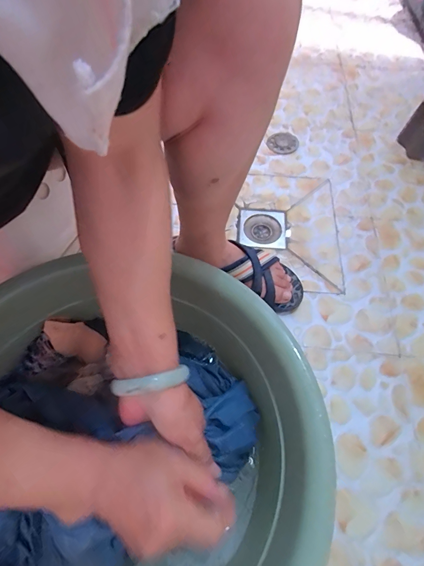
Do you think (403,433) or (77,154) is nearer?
(77,154)

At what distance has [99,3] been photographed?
0.119 meters

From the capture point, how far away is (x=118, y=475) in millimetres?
272

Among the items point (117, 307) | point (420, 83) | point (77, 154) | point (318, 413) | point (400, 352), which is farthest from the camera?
point (420, 83)

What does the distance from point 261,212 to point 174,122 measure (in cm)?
46.5

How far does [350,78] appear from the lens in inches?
36.41

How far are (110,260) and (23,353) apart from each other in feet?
0.851

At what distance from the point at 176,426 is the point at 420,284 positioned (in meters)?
0.537

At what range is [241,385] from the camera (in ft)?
1.434

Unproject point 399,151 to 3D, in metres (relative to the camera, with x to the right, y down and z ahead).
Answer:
(0.456, -0.319, 0.794)

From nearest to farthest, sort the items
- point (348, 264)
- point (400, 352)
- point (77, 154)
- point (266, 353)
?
point (77, 154) → point (266, 353) → point (400, 352) → point (348, 264)

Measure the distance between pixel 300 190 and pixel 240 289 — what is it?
416mm

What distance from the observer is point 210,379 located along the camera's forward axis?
1.505ft

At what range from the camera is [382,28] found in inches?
42.75

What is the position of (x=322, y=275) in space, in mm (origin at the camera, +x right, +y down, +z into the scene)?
(212, -14, 626)

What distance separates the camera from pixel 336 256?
25.10 inches

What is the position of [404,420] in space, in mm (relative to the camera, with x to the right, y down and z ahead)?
(288, 207, 491)

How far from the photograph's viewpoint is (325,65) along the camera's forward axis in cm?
97.0

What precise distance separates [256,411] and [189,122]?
0.350m

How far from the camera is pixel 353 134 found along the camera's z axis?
0.823m

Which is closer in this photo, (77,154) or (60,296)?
(77,154)

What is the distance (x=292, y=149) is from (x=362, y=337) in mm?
478

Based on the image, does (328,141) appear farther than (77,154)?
Yes
